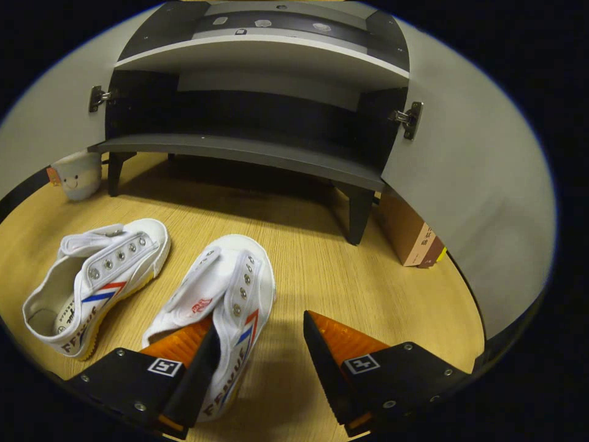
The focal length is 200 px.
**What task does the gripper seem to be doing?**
Putting shoes away

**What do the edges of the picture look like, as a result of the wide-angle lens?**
Dark and curved

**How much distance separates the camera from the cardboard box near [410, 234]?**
296 millimeters

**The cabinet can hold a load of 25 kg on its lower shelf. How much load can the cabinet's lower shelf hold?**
The lower shelf can hold 25 kg.

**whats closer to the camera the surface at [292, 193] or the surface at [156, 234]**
the surface at [156, 234]

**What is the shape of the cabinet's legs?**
They are straight and taper towards the floor.

